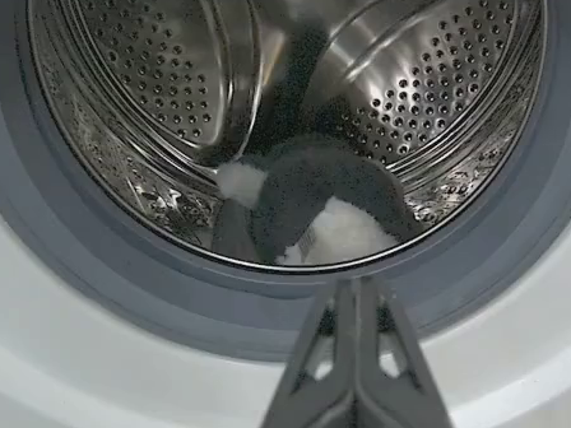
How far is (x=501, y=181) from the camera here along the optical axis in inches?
14.85

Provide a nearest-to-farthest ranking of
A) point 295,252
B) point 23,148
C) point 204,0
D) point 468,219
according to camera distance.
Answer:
1. point 23,148
2. point 468,219
3. point 295,252
4. point 204,0

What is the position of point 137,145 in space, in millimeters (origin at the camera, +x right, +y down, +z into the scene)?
(-162, -72, 707)

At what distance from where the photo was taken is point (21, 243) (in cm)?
36.4

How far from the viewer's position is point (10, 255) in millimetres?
368

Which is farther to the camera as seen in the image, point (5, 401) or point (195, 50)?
point (195, 50)

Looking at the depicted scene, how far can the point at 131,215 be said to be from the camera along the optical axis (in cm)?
45.0

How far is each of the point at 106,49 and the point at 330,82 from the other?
0.773 ft

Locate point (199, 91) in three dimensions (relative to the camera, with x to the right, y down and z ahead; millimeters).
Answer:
(-96, -133, 712)

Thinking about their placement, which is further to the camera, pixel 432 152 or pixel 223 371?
pixel 432 152

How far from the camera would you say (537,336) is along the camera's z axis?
377 mm

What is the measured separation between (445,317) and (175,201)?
40.2cm

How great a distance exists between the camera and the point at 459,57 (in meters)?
0.685

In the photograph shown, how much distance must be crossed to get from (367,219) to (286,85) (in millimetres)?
226

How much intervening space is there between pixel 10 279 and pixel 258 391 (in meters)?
0.162

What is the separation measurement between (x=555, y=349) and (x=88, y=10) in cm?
55.7

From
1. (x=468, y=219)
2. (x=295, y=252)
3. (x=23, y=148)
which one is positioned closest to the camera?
(x=23, y=148)

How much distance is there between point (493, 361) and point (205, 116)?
17.75 inches

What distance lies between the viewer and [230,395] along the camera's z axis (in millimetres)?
412

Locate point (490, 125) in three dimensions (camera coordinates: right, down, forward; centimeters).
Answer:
(22.5, -10.0, 68.8)

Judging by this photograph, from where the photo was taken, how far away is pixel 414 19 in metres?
0.667

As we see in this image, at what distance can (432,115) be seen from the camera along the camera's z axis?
71.5 centimetres

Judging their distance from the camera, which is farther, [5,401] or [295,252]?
[295,252]
